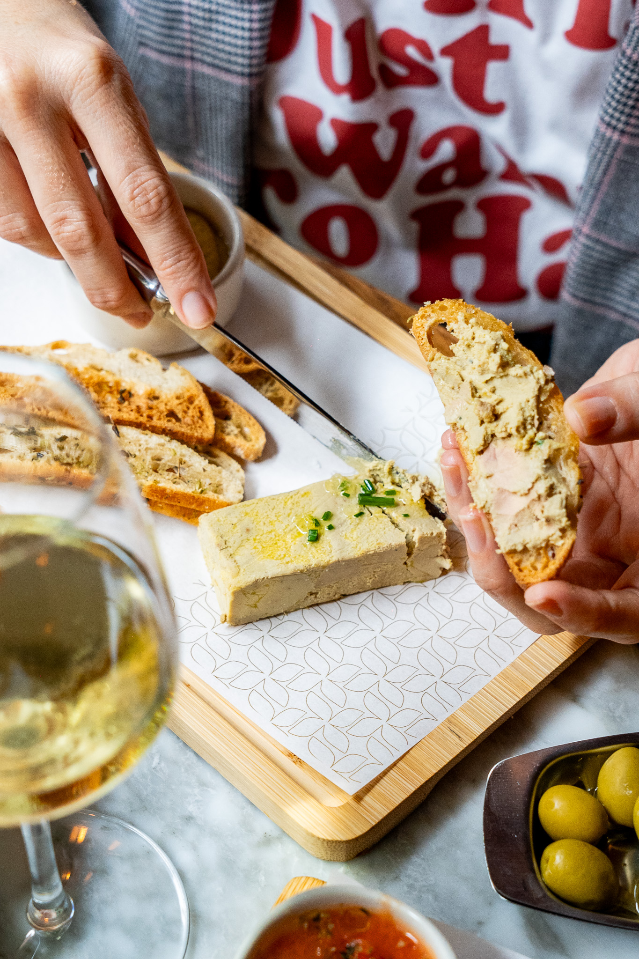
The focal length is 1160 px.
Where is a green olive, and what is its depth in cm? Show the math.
Location: (580, 874)
Edge pixels: (545, 849), (614, 899)
Apparent span = sqrt((614 - 545)**2 + (899 - 849)**2) = 85 px
Actual span ~ 2.7 cm
Distance = focal length * actual span / apparent span = 1160 * 2.7 / 85 = 36.8 cm
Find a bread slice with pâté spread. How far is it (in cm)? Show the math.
Location: (507, 434)
Edge pixels: (458, 299), (559, 570)
Apparent span = sqrt((559 - 458)**2 + (570 - 299)**2) = 289 px
Actual span ~ 9.7 cm
Distance = focal length * actual span / apparent span = 1160 * 9.7 / 289 = 38.9 cm
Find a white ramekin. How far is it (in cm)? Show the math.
Location: (161, 327)
Edge pixels: (109, 346), (236, 212)
Apparent span = sqrt((236 - 109)**2 + (346 - 212)**2) = 185 px
Actual span ~ 7.8 cm
Distance = focal length * actual span / apparent span = 1160 * 7.8 / 185 = 48.9 cm
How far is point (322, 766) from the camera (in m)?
0.401
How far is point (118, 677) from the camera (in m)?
0.297
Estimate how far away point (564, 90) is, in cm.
50.5
